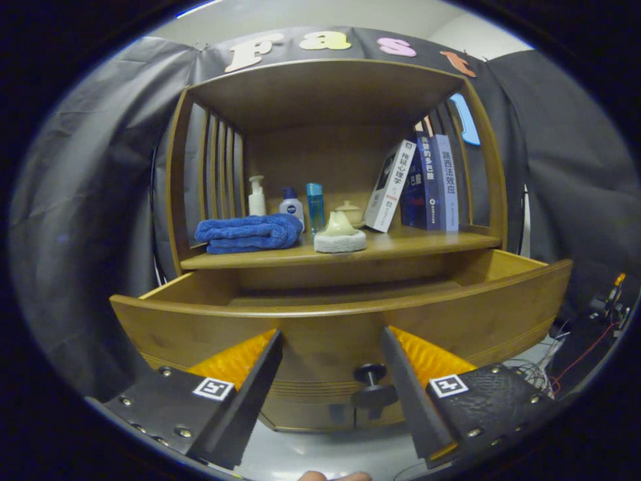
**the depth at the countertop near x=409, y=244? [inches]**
Around 12.2 in.

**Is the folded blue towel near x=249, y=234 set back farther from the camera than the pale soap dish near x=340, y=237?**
Yes.

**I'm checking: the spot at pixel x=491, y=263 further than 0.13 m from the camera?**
Yes.

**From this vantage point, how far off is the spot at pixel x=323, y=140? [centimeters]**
Around 59.5 cm.

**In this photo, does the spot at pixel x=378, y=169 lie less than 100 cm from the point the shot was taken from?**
Yes.

